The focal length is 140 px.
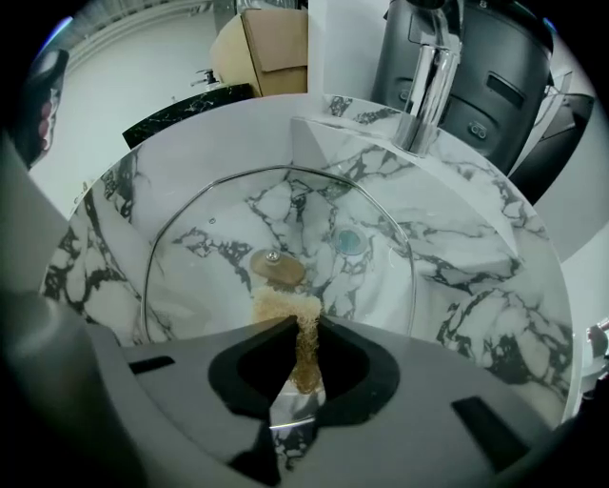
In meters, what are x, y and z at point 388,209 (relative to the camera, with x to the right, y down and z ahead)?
(0.115, -0.050, 0.180)

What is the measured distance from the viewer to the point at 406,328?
0.149 m

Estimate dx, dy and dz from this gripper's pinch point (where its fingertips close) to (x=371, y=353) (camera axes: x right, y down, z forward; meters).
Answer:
(0.037, -0.004, -0.053)

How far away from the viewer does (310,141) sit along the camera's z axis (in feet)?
0.699

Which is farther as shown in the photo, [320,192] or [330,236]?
[320,192]

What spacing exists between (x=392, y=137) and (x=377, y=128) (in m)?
0.038

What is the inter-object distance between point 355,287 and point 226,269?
17.8 cm

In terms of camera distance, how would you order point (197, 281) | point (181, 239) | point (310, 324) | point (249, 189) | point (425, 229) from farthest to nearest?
point (249, 189), point (181, 239), point (197, 281), point (425, 229), point (310, 324)

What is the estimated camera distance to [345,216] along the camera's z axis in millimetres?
249

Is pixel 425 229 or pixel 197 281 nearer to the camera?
pixel 425 229

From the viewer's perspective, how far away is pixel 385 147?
0.452ft

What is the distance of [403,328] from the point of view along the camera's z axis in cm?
14.9

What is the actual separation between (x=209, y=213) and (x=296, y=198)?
6.50 inches

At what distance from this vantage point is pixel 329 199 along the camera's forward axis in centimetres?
26.8

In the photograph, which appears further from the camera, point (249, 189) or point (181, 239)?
point (249, 189)

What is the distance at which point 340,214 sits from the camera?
0.251m

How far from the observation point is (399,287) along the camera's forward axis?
0.588 ft

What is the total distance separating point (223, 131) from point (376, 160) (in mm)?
214

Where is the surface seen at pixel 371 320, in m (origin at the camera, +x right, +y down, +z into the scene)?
(0.081, 0.093, 0.157)

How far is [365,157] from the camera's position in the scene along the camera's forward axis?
0.162 meters

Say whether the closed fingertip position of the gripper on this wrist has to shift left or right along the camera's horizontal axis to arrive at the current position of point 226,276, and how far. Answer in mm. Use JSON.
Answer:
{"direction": "left", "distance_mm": 102}

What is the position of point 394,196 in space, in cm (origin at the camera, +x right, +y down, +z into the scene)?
(11.4, -6.3, 16.3)

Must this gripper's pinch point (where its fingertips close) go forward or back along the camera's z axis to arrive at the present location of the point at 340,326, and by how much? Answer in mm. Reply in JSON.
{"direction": "back", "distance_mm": 22}

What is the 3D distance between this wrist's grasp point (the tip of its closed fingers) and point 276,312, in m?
0.016

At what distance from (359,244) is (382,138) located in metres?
0.158

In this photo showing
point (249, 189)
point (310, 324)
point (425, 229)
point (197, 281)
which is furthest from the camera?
point (249, 189)
